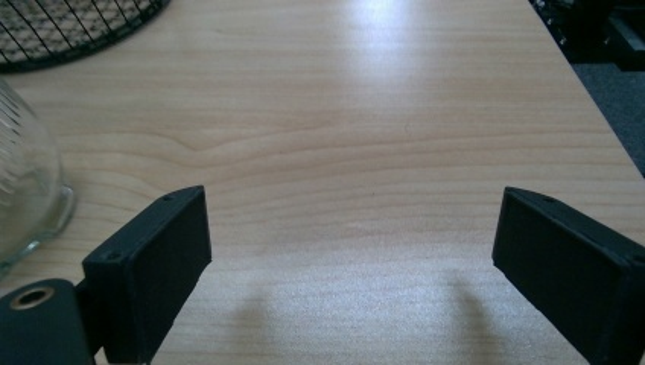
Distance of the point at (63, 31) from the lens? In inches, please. 9.5 inches or so.
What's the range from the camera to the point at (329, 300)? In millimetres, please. The camera is 112 millimetres from the point at (329, 300).
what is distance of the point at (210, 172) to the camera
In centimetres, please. Approximately 15.1 centimetres.
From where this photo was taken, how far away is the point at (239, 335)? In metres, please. Roughly 0.107 metres.
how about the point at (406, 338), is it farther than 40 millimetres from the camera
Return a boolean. true
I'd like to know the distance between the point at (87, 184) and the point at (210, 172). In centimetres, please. Straight line: 5.8 centimetres.
